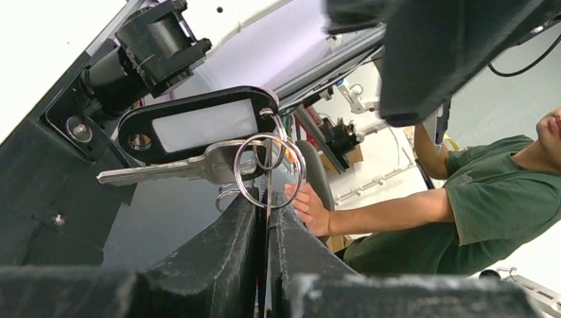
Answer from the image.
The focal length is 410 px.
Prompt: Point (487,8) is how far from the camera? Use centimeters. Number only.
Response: 11.8

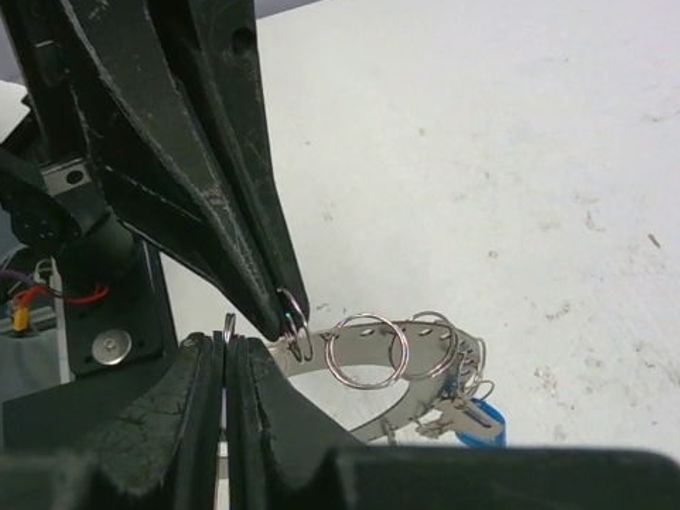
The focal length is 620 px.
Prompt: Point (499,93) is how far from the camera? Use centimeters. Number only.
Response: 57.4

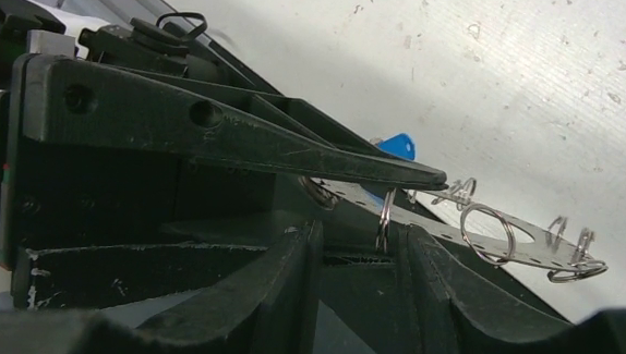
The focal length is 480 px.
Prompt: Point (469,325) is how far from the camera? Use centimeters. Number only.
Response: 6.6

